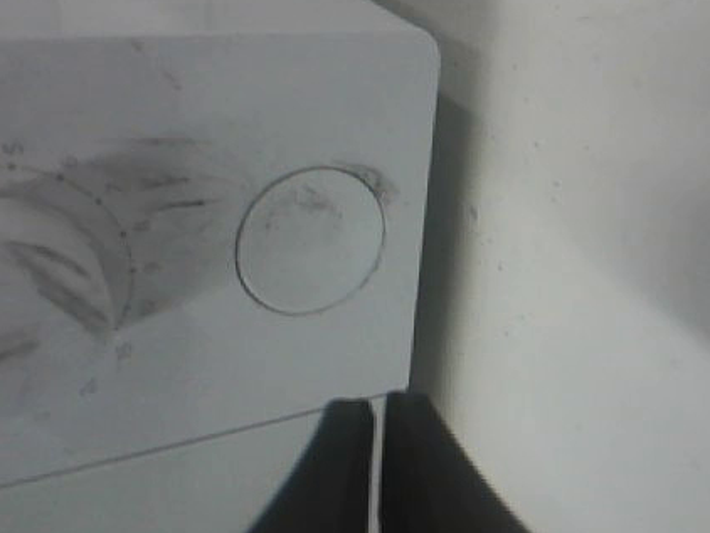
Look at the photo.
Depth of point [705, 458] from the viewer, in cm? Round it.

15 centimeters

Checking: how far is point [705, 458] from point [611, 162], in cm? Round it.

6 centimeters

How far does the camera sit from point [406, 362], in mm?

213 millimeters

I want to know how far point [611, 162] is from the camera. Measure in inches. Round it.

6 inches

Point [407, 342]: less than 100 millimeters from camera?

no

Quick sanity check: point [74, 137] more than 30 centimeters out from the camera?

no

